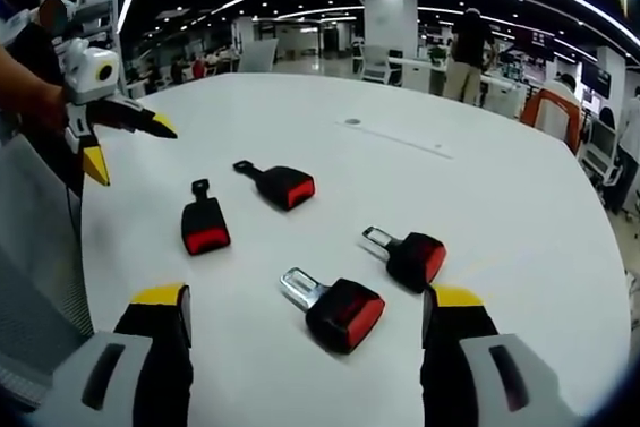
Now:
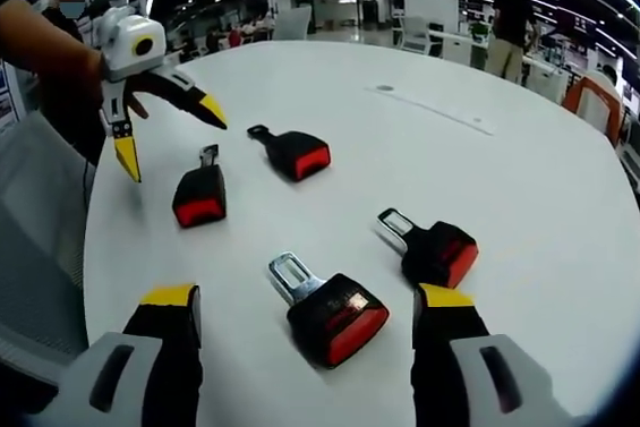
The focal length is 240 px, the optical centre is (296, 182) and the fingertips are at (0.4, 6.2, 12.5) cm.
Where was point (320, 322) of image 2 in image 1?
[331, 319]
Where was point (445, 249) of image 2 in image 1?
[419, 253]
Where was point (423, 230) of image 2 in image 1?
[399, 241]
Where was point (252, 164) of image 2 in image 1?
[244, 197]
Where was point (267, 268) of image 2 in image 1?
[279, 282]
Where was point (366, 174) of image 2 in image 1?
[346, 201]
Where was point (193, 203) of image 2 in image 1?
[199, 233]
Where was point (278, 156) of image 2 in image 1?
[268, 189]
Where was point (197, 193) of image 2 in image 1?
[201, 224]
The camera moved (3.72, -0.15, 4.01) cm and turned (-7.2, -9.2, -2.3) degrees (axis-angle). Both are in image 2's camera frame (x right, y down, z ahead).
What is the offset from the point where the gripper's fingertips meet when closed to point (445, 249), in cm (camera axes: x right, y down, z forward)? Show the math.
Same point in image 1: (419, 253)
Lens distortion: too large to triangulate
Estimated depth ≈ 14.3 cm
Right of the camera ≈ 10.8 cm
Down from the camera ≈ 4.8 cm
Offset = (right, down, depth) - fingertips = (10.8, 4.8, 14.3) - (0.4, 6.2, 12.5) = (10.4, -1.4, 1.8) cm
Between the fingers? no
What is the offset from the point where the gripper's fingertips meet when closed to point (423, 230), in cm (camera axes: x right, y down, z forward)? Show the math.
Same point in image 1: (399, 241)
Lens distortion: too large to triangulate
Estimated depth ≈ 17.2 cm
Right of the camera ≈ 10.3 cm
Down from the camera ≈ 3.9 cm
Offset = (right, down, depth) - fingertips = (10.3, 3.9, 17.2) - (0.4, 6.2, 12.5) = (9.9, -2.3, 4.7) cm
Between the fingers? no
